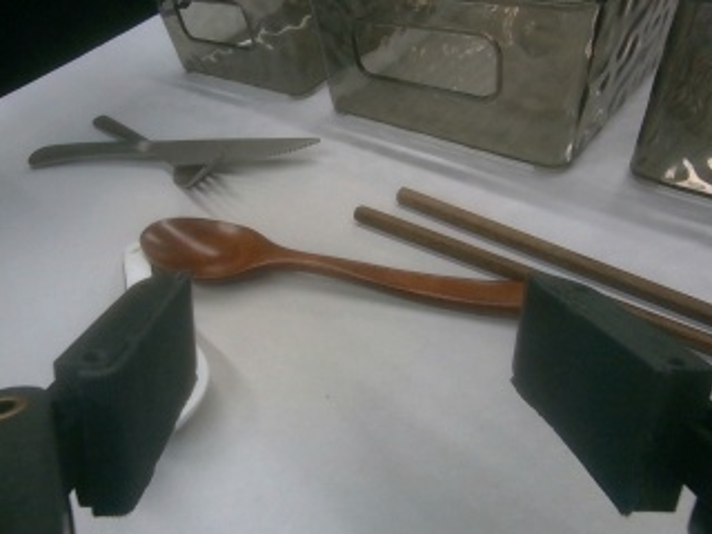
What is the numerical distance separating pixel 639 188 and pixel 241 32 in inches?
10.05

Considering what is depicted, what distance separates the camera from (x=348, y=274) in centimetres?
20.2

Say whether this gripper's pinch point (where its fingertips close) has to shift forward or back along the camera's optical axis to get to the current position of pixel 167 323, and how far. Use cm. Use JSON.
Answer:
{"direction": "back", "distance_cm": 3.1}

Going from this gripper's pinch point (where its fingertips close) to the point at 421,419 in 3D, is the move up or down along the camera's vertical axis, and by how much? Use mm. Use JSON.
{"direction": "down", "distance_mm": 45}

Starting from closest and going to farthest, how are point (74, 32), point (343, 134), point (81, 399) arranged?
point (81, 399) < point (343, 134) < point (74, 32)

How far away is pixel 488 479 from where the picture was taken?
0.150m

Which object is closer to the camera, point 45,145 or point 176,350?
point 176,350

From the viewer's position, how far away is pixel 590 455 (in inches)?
3.24

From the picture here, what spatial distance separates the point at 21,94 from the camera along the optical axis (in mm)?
438

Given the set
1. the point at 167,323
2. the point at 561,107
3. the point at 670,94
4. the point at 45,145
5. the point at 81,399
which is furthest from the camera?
the point at 45,145

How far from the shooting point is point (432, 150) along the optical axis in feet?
0.872

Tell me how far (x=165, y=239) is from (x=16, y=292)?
0.098 m

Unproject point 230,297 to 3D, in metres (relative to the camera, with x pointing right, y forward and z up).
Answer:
(-0.058, 0.217, -0.014)

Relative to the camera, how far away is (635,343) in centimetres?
7.5

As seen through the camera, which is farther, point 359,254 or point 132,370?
point 359,254

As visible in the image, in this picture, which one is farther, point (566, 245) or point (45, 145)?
point (45, 145)

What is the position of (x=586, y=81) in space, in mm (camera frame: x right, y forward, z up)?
(93, 205, 76)

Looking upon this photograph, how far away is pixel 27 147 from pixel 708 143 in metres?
0.428

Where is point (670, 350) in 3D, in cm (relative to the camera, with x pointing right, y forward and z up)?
(4.5, 7.4, -1.2)

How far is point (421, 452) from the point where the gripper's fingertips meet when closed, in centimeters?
7.4

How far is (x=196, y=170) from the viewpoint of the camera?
28.8 centimetres

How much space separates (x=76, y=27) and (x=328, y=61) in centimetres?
65.4

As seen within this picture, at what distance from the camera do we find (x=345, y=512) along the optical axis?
0.149 metres

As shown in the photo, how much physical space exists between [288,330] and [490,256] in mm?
88

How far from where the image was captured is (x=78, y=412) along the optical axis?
0.203ft

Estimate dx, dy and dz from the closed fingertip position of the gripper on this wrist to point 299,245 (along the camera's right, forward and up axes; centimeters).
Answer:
(-2.6, 12.0, 1.7)

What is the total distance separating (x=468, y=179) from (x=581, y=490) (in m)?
0.148
